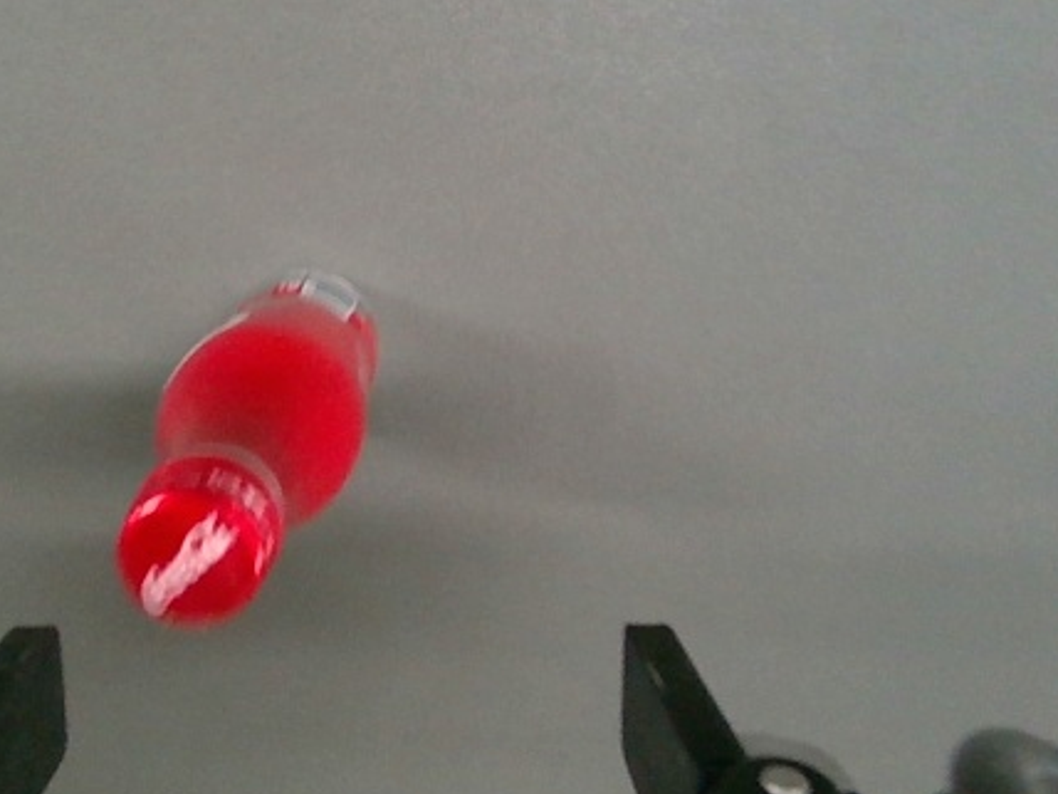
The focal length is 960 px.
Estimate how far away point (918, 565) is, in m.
0.348
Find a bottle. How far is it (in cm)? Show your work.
Pixel: (290, 439)
Edge pixels: (167, 383), (322, 509)
Apparent span = sqrt((322 - 167)^2 + (509 - 383)^2) = 200 px
Physical span ≈ 4.2 cm
Distance from the camera = focal length * physical span / apparent span = 960 * 4.2 / 200 = 20.2 cm
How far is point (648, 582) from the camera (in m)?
0.348
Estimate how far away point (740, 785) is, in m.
0.095
